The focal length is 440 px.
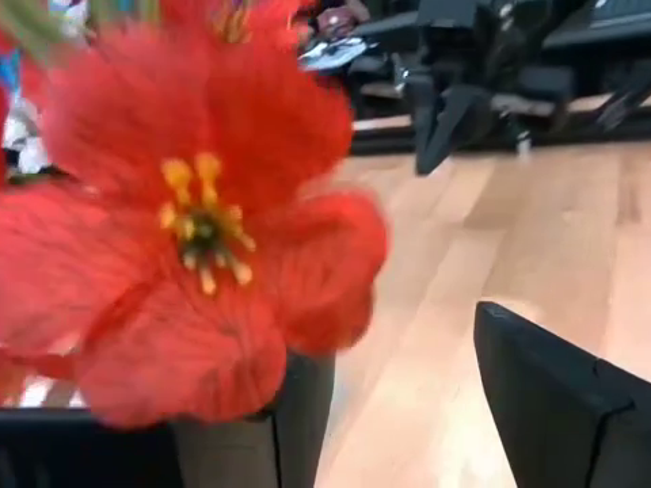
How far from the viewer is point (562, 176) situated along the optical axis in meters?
0.48

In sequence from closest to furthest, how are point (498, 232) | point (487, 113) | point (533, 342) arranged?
point (533, 342), point (487, 113), point (498, 232)

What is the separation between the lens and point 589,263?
35.1 cm

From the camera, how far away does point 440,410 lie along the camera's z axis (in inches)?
11.02

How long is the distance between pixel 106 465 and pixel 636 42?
905 mm

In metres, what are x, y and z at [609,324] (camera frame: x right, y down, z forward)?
(0.200, 0.057, 0.294)

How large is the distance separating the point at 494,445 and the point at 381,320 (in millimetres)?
142

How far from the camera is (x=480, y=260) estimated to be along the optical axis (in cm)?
39.9

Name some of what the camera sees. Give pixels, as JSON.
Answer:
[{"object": "red bloom", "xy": [189, 232]}]

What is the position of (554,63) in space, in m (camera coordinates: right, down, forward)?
(0.420, -0.333, 0.778)

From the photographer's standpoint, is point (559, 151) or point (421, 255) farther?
point (559, 151)

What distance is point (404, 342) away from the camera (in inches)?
13.39

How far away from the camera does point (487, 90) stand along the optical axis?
355mm

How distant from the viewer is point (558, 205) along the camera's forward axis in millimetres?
437

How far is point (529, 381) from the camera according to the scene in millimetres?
75

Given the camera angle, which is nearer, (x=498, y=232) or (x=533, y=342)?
(x=533, y=342)

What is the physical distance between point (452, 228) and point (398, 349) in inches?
6.97

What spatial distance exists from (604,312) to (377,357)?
0.558 ft
